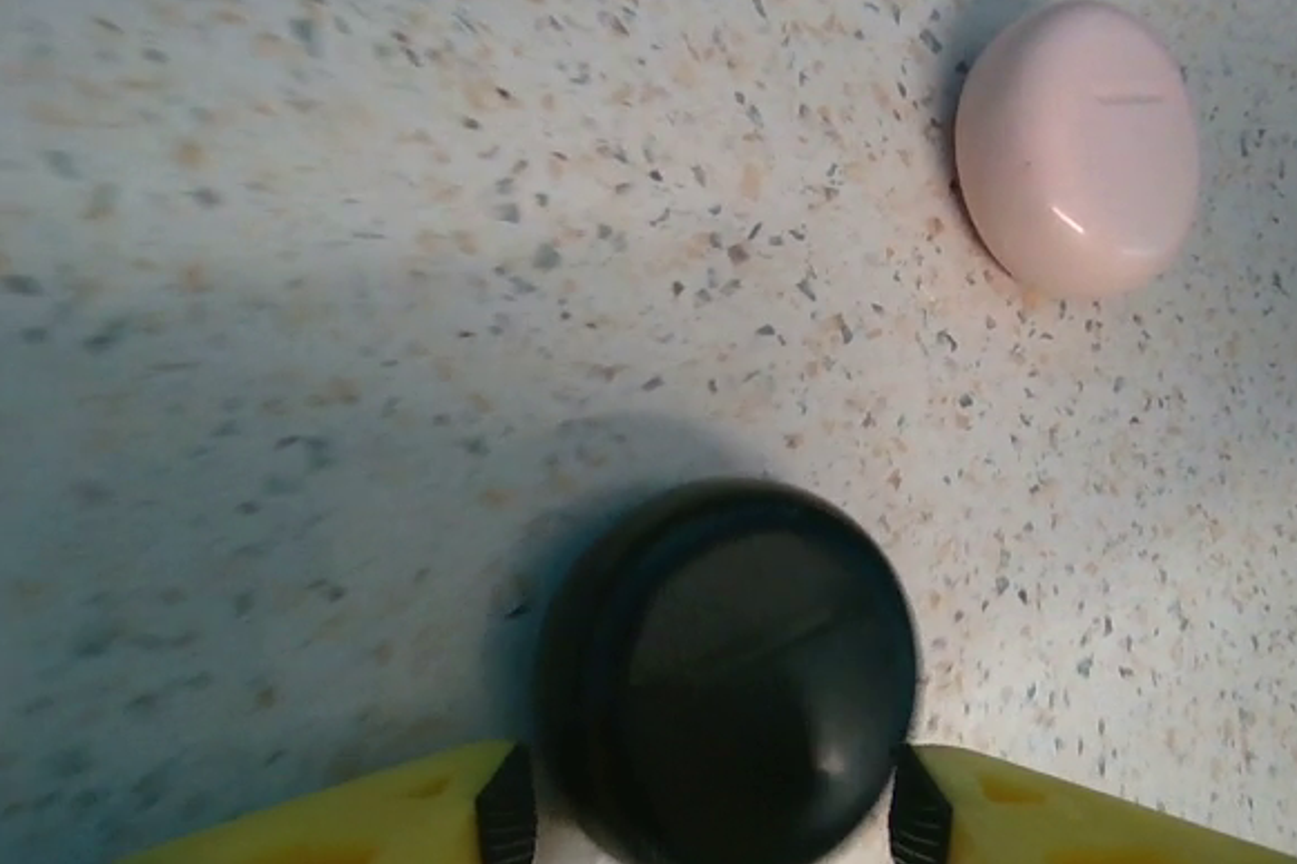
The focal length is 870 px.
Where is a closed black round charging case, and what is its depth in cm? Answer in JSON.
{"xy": [728, 684], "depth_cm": 9.8}
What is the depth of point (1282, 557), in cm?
19.3
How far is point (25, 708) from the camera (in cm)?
8.1
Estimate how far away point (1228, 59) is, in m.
0.20
